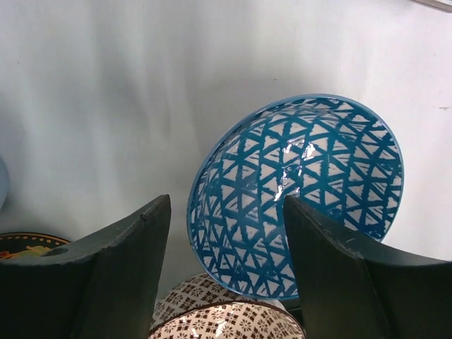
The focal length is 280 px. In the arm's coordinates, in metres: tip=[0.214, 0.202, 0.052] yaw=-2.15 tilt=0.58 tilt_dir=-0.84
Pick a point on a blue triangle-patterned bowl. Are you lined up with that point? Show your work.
Blue triangle-patterned bowl: at (332, 162)
Where the gripper would land: (222, 188)
Gap right in the image ≈ 0.072 m
Gap up in the image ≈ 0.012 m
Image right, in the arm's axes = (cos(yaw), sin(yaw)) = (cos(-2.15), sin(-2.15)) = (-0.547, -0.837)
Image up, in the arm's axes = (-sin(yaw), cos(yaw)) = (0.837, -0.547)
Move = gap right × image right + gap up × image up = 0.072 × (-0.547, -0.837) + 0.012 × (0.837, -0.547) = (-0.029, -0.067) m
Goal = tip + move = (0.214, 0.202) + (-0.029, -0.067) = (0.185, 0.135) m
Length of the move = √((-0.029)² + (-0.067)²) = 0.073 m
Lined up (within 0.02 m)? 0.073 ≥ 0.02, so no
